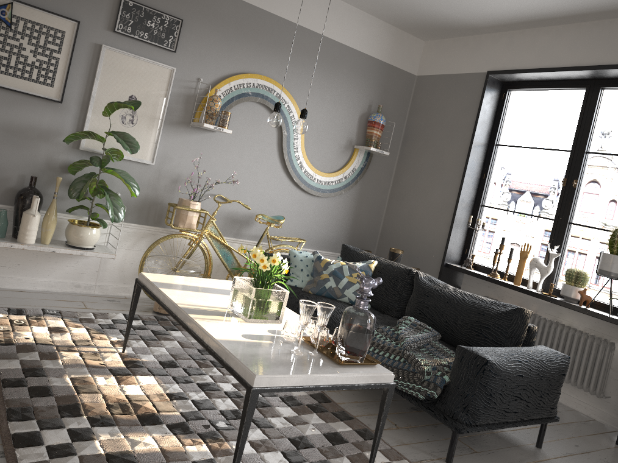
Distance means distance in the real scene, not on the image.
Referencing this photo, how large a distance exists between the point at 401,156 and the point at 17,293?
12.5 feet

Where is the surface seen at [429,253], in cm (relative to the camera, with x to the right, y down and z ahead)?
(117, 21, 527)

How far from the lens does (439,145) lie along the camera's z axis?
533 centimetres

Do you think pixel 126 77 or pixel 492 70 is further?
pixel 492 70

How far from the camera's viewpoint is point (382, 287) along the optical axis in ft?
13.5

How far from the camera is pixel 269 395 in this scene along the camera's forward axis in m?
3.12

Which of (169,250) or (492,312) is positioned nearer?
(492,312)

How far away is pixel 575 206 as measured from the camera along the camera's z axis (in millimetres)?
4392

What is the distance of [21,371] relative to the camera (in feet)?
8.77

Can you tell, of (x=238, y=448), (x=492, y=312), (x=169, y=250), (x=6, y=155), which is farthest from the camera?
(x=169, y=250)

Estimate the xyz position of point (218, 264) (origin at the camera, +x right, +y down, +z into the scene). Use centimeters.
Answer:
(-81, 29, 486)

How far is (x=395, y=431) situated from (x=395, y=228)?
9.43 ft

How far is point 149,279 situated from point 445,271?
2993 mm

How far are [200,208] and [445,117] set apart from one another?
2601 millimetres

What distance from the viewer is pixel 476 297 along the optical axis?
3.57 metres

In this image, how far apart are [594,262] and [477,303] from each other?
35515 mm

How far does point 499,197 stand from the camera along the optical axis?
134ft

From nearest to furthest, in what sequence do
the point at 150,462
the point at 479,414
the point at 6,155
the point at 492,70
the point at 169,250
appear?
1. the point at 150,462
2. the point at 479,414
3. the point at 6,155
4. the point at 169,250
5. the point at 492,70

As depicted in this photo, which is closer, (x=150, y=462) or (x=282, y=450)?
(x=150, y=462)

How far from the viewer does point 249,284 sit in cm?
284

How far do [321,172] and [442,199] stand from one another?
1204mm

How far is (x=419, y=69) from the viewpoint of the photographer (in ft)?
18.7

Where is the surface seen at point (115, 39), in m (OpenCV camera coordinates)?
(-1.46, -1.45, 3.98)
